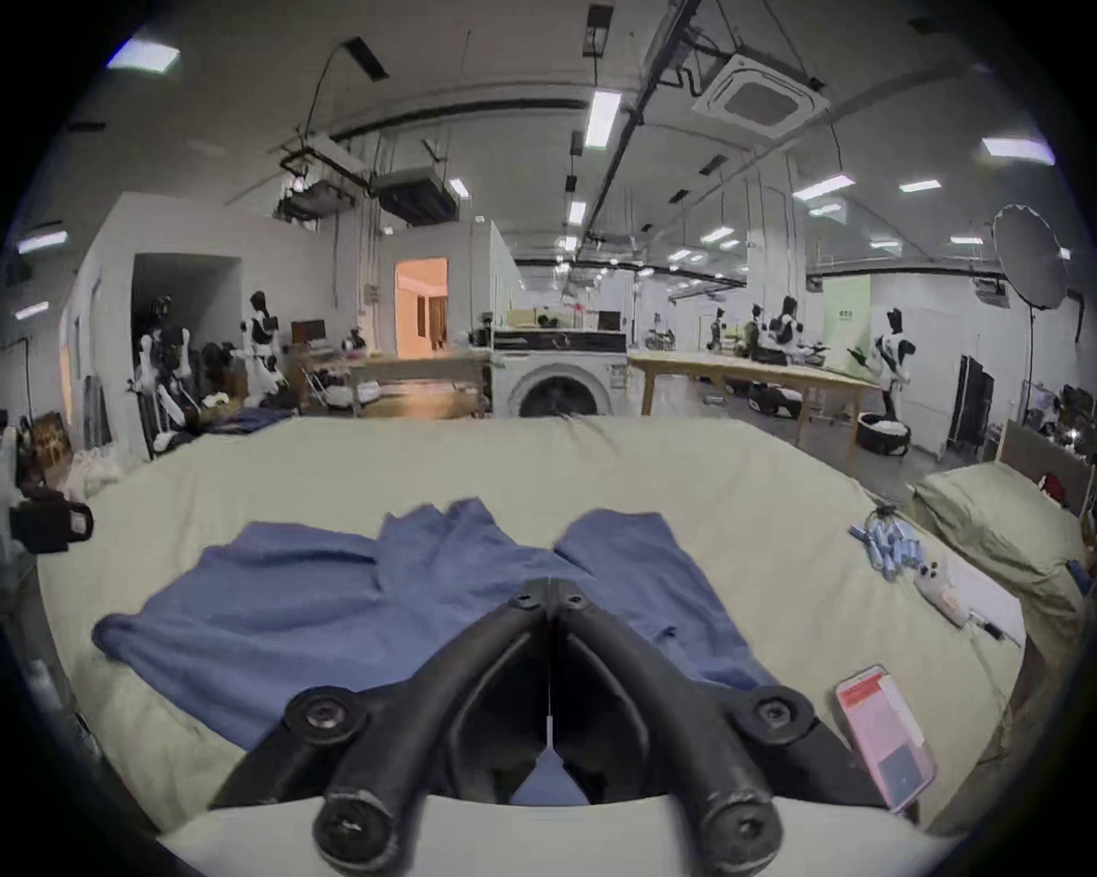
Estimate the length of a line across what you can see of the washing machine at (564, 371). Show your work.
True span ≈ 58.0 cm
Edge pixels: (491, 373), (627, 371)
Span in pixels = √((627 - 491)² + (373 - 371)²) = 136 px
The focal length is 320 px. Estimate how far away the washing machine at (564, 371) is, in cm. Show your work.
Depth = focal length × true span / span in pixels = 320 × 58.0 / 136 = 136.5 cm
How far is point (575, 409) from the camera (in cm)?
144.7
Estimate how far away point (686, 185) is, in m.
6.531
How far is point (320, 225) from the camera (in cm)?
429.5
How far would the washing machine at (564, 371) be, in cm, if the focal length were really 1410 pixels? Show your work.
Depth = focal length × true span / span in pixels = 1410 × 58.0 / 136 = 601.3 cm
